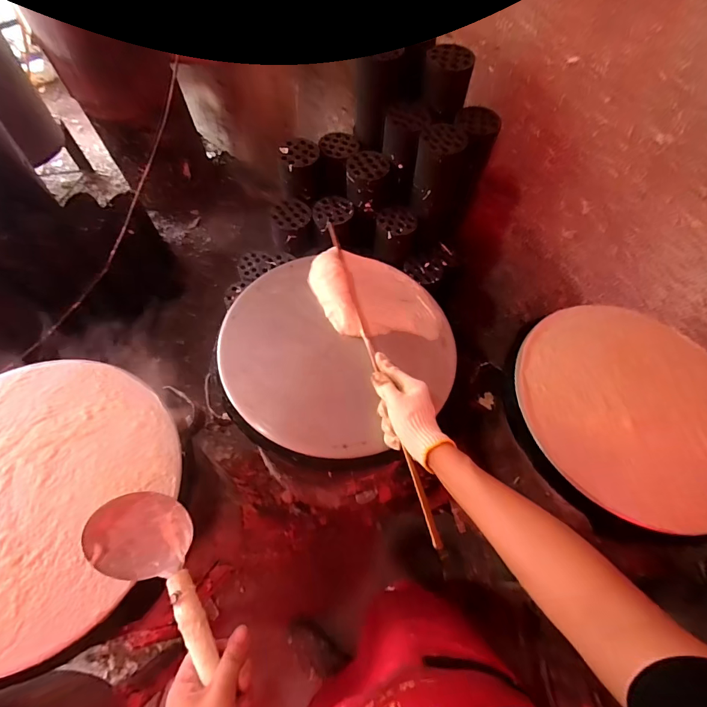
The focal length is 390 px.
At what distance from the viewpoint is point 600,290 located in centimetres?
111.6

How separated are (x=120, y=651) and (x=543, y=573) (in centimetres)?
122.0

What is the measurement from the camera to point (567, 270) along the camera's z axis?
1.152m

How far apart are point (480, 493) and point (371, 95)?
33.06 inches

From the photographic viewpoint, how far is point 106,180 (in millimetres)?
1873

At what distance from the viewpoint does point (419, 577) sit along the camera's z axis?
3.976ft

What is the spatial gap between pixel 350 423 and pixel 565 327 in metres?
0.408

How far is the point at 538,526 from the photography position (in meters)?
0.362

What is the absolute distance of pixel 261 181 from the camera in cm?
192.1

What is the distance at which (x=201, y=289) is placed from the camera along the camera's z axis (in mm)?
1670

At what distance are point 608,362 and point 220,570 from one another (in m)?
0.823

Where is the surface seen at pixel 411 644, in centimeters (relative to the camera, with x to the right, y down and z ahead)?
(7.2, 36.4, 48.3)

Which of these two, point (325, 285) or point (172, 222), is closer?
point (325, 285)

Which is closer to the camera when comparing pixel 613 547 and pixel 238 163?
pixel 613 547

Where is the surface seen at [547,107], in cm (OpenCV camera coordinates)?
(46.0, -58.4, 91.8)

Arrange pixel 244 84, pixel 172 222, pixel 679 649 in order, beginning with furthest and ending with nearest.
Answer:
pixel 172 222, pixel 244 84, pixel 679 649

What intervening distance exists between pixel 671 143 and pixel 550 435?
2.368 ft

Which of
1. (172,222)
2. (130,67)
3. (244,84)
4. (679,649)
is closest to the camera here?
(679,649)

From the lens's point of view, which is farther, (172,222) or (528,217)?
(172,222)

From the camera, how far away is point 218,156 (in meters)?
1.924

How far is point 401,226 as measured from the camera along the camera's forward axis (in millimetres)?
921

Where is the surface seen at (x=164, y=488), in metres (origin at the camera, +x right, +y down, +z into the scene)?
(-0.248, 0.177, 0.507)

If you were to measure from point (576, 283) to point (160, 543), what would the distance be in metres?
1.219
